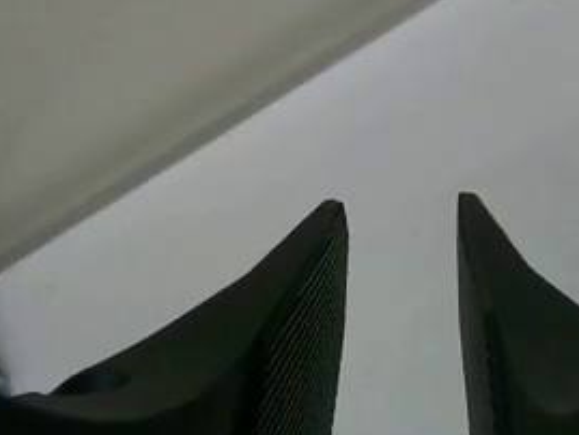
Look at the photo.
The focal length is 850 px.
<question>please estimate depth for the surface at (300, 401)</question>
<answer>Around 104 mm.</answer>
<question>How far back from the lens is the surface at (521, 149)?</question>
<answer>I'd say 491 mm.</answer>
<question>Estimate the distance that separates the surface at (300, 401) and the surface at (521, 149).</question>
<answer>Estimated: 415 mm.</answer>
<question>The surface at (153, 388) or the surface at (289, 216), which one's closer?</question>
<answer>That's the surface at (153, 388).</answer>
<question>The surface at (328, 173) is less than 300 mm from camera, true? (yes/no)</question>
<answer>No.</answer>
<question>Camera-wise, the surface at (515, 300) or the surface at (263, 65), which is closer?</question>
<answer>The surface at (515, 300) is nearer.</answer>
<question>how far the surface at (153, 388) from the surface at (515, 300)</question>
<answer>Approximately 42 mm.</answer>
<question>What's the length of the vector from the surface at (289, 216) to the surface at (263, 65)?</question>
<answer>Just about 130 mm.</answer>
